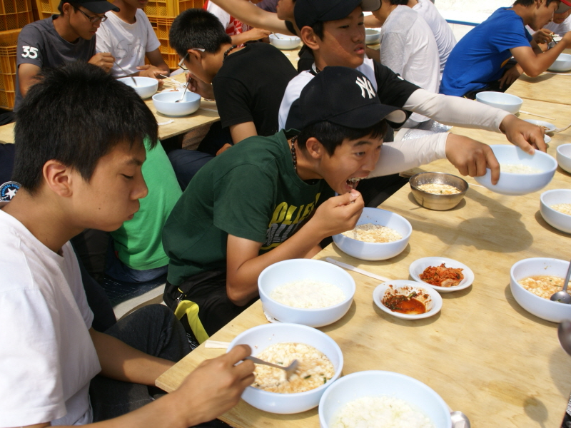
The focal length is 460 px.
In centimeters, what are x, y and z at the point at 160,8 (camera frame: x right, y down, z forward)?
(-163, -269, 601)

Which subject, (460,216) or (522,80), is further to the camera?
(522,80)

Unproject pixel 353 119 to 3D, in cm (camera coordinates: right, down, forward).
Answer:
(26, -36, 175)

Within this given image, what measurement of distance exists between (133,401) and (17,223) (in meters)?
0.77

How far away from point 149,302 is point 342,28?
1867 millimetres

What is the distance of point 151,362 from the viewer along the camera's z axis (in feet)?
5.57

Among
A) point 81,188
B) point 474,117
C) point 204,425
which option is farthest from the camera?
point 474,117

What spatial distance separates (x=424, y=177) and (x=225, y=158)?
1.08 metres

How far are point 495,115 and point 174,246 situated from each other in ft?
5.85

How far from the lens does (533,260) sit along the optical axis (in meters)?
1.66

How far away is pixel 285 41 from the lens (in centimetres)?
569

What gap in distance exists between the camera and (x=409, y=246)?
189 centimetres

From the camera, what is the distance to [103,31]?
4.51 meters

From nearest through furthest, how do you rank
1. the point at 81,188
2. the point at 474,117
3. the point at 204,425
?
the point at 81,188 < the point at 204,425 < the point at 474,117

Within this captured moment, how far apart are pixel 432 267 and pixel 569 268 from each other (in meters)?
0.44

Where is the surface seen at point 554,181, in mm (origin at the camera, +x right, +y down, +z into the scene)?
(1416, -171, 2448)

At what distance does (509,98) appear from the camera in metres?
3.51

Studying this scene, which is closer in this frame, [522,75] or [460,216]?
[460,216]

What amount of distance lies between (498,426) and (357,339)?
1.39 feet

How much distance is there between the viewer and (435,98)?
8.80 feet

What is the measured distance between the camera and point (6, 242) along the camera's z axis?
1.15m

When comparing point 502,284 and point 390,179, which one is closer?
point 502,284

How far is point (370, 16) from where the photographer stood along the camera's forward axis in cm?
688
